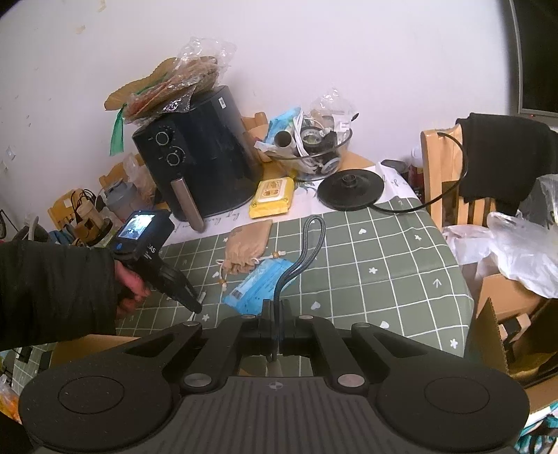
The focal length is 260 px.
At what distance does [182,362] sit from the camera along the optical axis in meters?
0.068

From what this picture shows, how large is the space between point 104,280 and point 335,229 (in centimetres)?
40.1

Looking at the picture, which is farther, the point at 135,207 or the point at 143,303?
the point at 135,207

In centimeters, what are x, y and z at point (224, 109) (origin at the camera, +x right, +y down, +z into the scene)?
(-11.6, -30.2, 53.1)

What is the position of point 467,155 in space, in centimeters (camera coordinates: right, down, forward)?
(37.7, -17.0, 39.1)

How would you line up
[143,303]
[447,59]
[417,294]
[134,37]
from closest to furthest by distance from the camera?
1. [417,294]
2. [143,303]
3. [447,59]
4. [134,37]

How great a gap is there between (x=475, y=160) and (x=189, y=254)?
25.62 inches

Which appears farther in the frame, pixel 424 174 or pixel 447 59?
pixel 447 59

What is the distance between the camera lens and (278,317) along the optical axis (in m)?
0.108

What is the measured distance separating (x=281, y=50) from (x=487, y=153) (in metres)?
0.638

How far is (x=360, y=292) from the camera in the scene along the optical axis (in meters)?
0.379

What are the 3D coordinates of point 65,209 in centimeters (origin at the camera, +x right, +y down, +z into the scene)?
(-123.1, -19.8, 116.7)

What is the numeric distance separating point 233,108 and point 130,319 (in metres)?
0.542

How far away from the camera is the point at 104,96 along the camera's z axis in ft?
2.524

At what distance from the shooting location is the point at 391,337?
0.078 metres

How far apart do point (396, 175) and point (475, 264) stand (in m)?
0.285

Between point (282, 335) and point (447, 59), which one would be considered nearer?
point (282, 335)

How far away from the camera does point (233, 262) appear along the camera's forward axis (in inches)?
19.00

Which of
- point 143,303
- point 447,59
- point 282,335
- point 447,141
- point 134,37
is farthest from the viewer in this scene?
point 134,37

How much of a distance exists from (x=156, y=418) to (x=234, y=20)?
0.906 metres

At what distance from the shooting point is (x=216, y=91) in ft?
1.732

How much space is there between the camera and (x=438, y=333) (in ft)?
0.947

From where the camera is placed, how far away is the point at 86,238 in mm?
557
